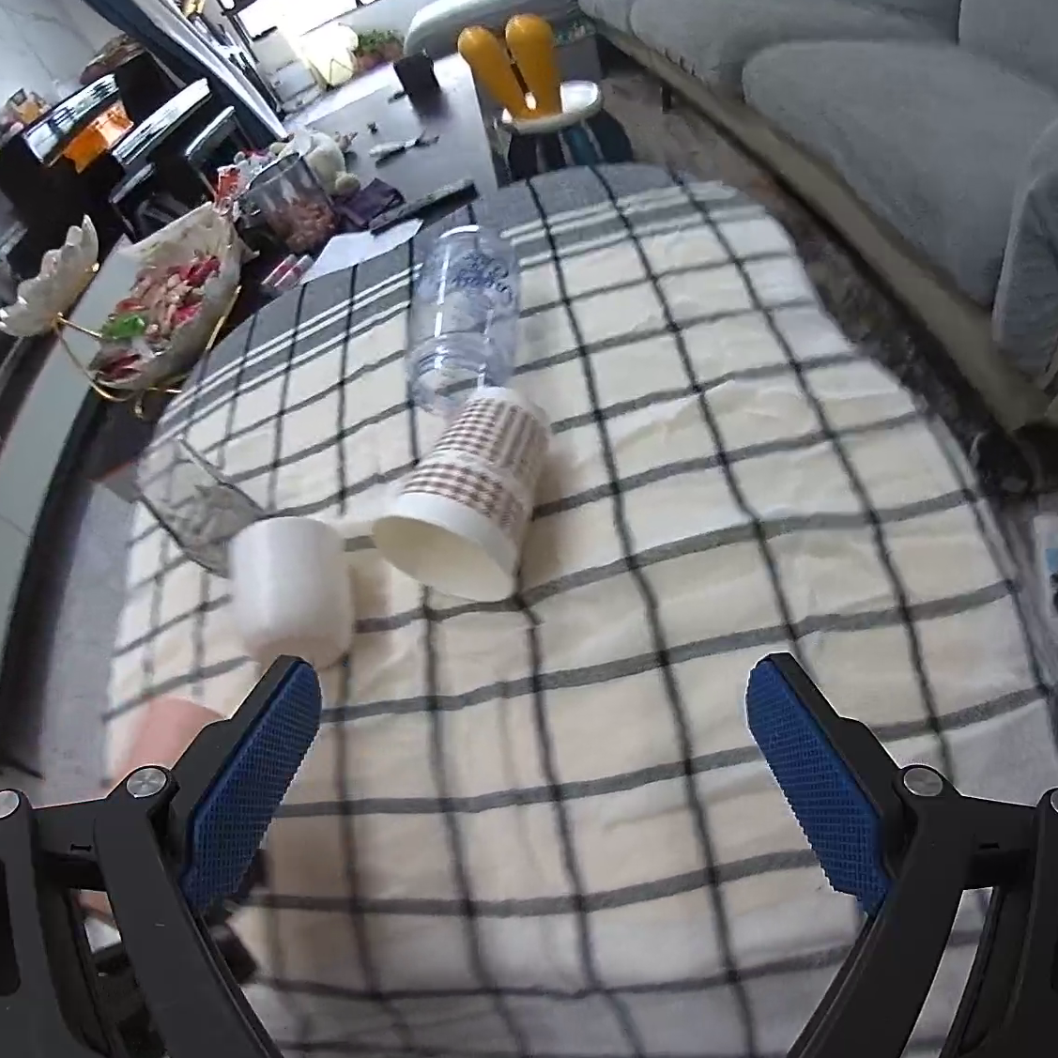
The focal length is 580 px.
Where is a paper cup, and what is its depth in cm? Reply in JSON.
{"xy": [454, 524], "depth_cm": 24.4}
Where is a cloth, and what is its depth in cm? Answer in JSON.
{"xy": [537, 842], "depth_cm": 22.4}
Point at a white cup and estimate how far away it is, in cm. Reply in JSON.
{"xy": [292, 592], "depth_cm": 27.0}
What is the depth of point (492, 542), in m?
0.251
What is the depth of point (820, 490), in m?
0.263
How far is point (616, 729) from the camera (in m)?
0.240
